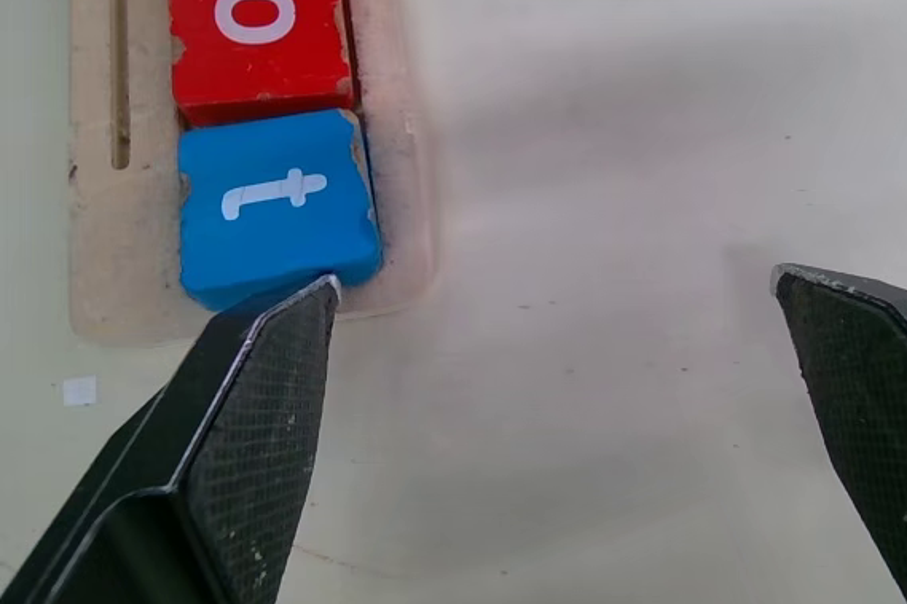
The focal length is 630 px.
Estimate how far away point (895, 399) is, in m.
0.073
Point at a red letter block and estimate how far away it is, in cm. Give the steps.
Location: (257, 23)
Opposite edges: (174, 46), (343, 25)
Size in pixels = √((343 - 174)² + (46 - 25)²) = 170 px
Physical size ≈ 3.1 cm
Depth = focal length × physical size / size in pixels = 630 × 3.1 / 170 = 11.5 cm
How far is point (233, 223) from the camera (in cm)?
10.4
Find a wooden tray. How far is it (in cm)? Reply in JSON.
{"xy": [129, 302], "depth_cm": 10.5}
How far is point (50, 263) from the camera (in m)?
0.106
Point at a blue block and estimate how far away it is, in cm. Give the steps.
Location: (278, 214)
Opposite edges: (183, 223), (370, 195)
Size in pixels = √((370 - 183)² + (223 - 195)²) = 189 px
Physical size ≈ 3.1 cm
Depth = focal length × physical size / size in pixels = 630 × 3.1 / 189 = 10.3 cm
